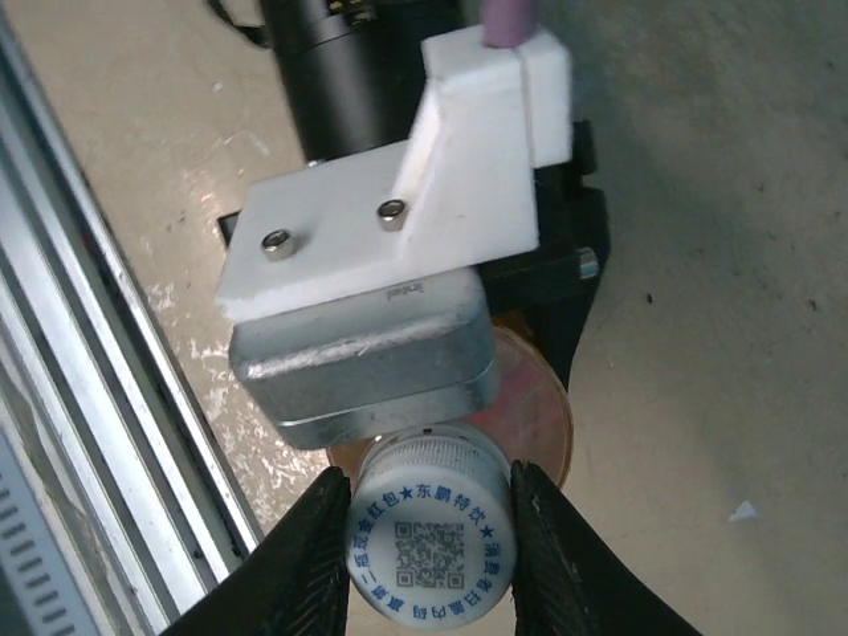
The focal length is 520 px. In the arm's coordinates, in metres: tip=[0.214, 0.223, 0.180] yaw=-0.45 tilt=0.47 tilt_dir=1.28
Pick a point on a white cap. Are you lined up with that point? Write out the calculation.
White cap: at (431, 535)
Going straight down, the gripper lands at: (432, 491)
Offset right in the image ≈ 0.000 m
Offset up in the image ≈ -0.003 m
Image right, in the arm's axes = (cos(yaw), sin(yaw)) = (cos(-0.45), sin(-0.45)) = (0.900, -0.435)
Image up, in the arm's axes = (-sin(yaw), cos(yaw)) = (0.435, 0.900)
Move = offset right * image right + offset up * image up = 0.000 * (0.900, -0.435) + (-0.003) * (0.435, 0.900) = (-0.001, -0.003) m
Target = tip + move = (0.214, 0.223) + (-0.001, -0.003) = (0.213, 0.220) m
Distance to move = sqrt((-0.001)^2 + (-0.003)^2) = 0.003 m
Lined up (within 0.02 m)? 0.003 < 0.02, so yes
